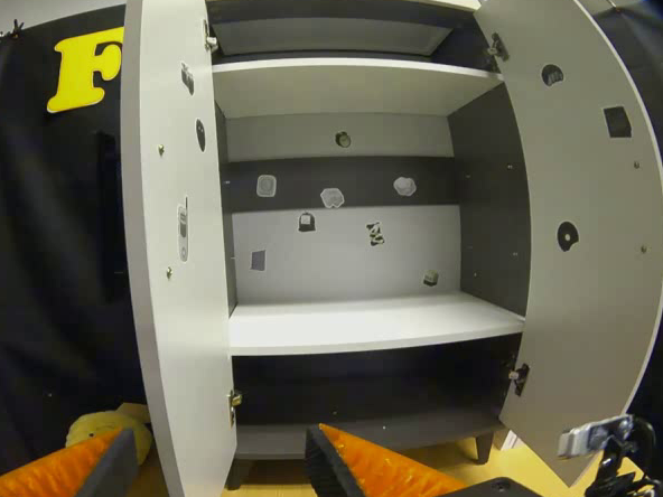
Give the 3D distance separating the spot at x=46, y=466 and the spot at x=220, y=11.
69.1 cm

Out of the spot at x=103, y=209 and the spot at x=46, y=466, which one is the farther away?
the spot at x=103, y=209

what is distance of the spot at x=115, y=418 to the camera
56.4 cm

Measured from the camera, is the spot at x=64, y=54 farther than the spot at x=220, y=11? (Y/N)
Y

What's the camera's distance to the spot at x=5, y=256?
64.8 cm

